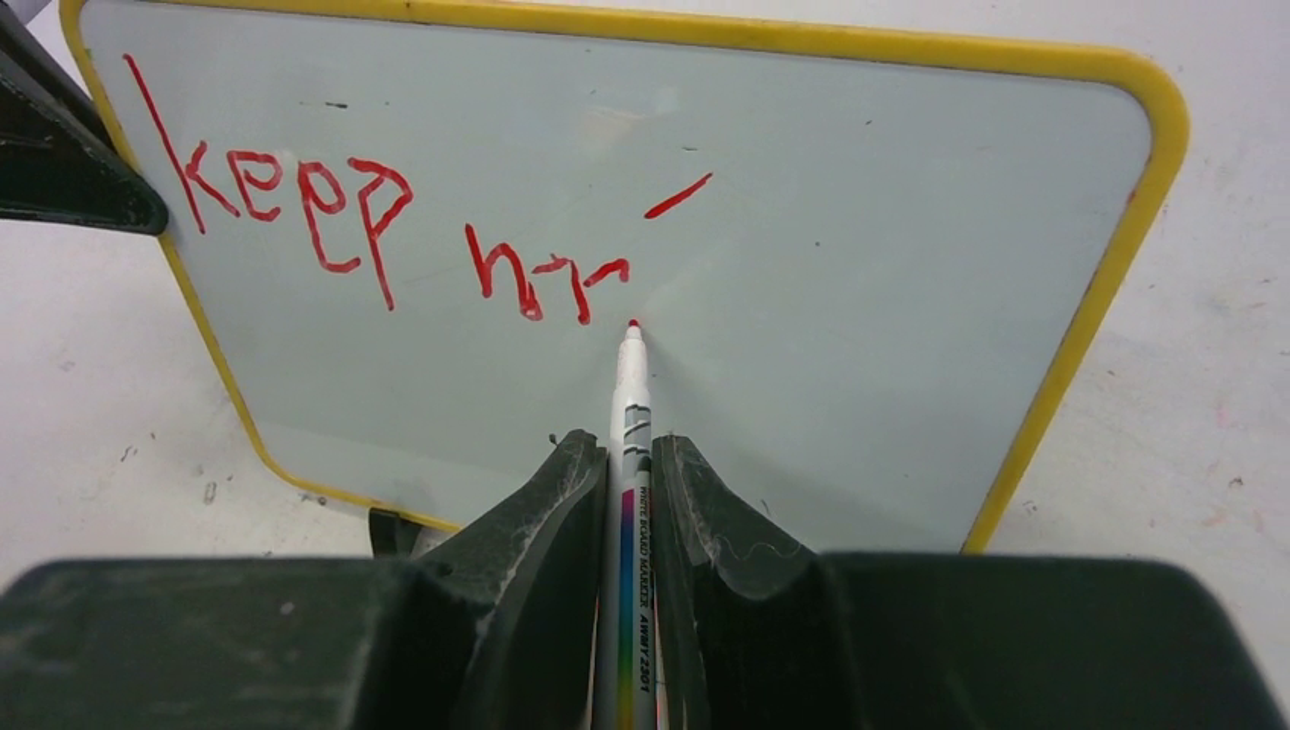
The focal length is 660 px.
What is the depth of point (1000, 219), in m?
0.159
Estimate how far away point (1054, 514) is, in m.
0.283
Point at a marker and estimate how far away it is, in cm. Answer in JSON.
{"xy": [624, 619], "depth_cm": 11.0}
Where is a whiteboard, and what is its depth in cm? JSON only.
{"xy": [848, 213], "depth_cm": 16.9}
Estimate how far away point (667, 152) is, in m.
0.172
